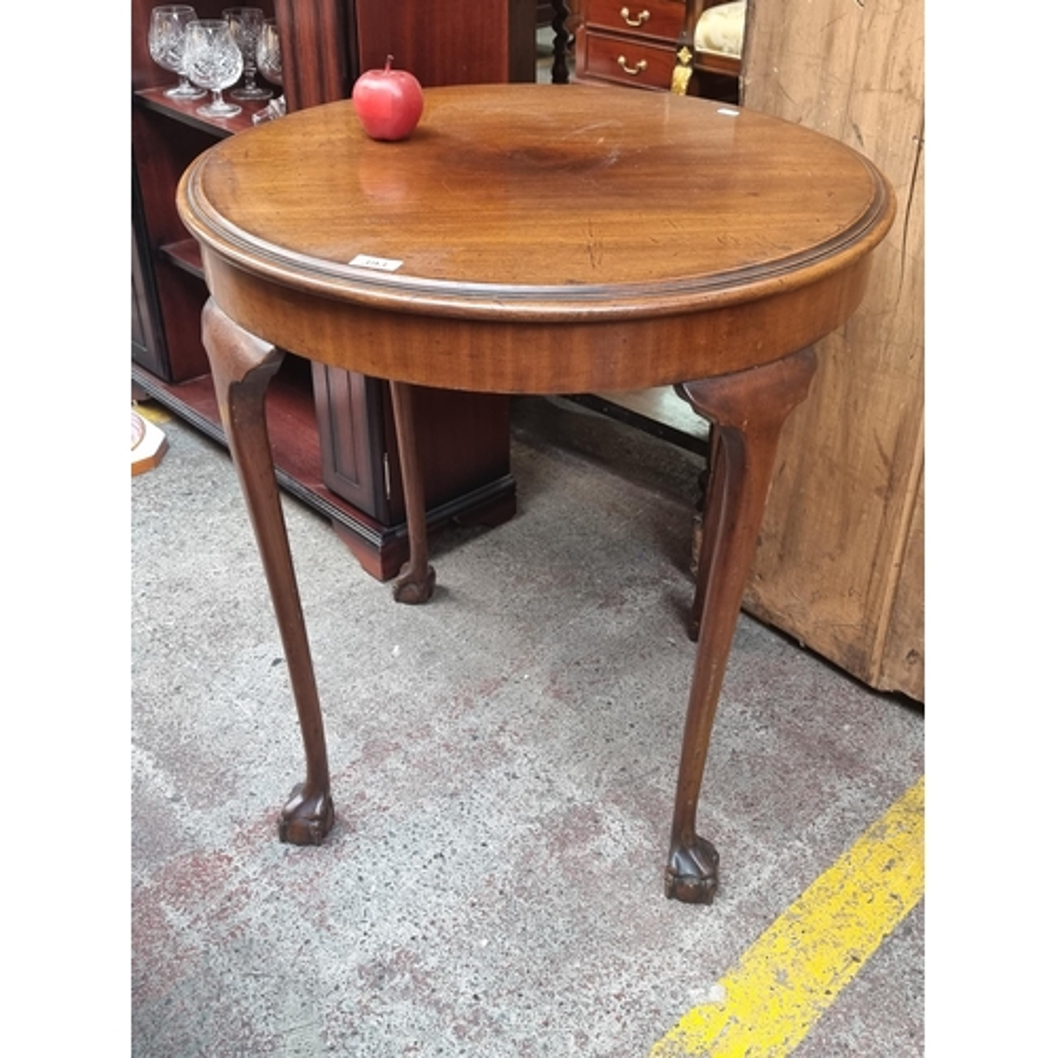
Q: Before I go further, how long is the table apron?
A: It comes to about 1.8 ft.
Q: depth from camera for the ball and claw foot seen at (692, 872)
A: It's 5.8 ft away.
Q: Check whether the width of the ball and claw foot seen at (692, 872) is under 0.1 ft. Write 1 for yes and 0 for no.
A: 0
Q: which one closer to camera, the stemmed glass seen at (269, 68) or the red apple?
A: The red apple.
